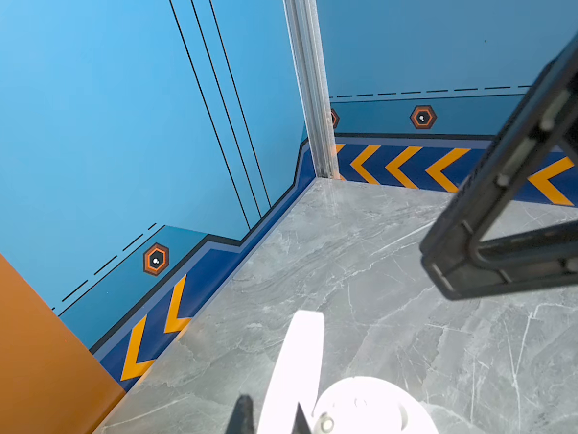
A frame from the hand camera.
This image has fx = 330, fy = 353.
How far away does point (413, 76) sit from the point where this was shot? 0.615 m
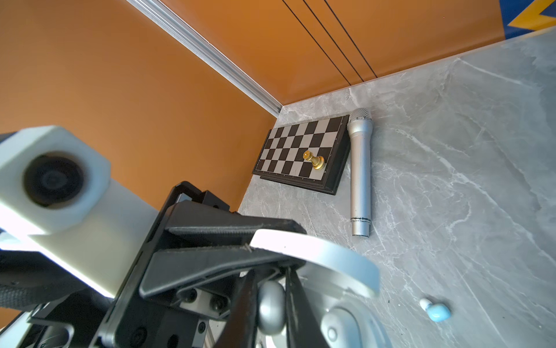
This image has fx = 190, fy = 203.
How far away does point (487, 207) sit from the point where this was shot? 0.229 m
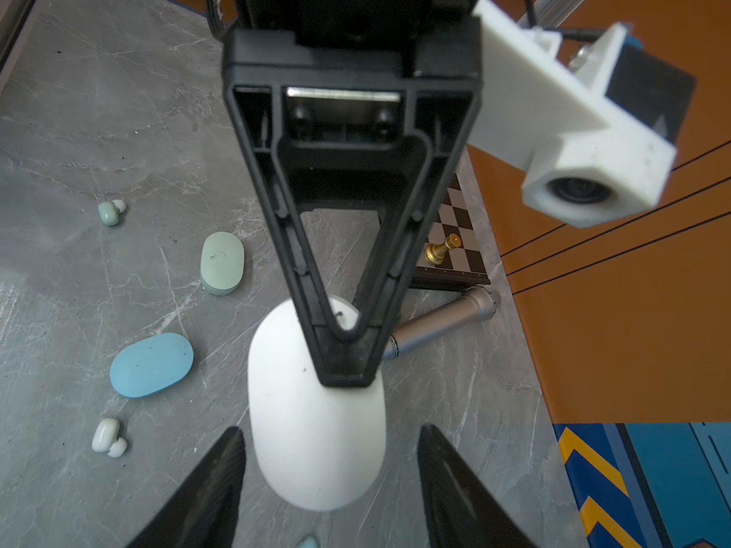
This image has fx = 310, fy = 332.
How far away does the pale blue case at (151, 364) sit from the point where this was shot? 0.228 m
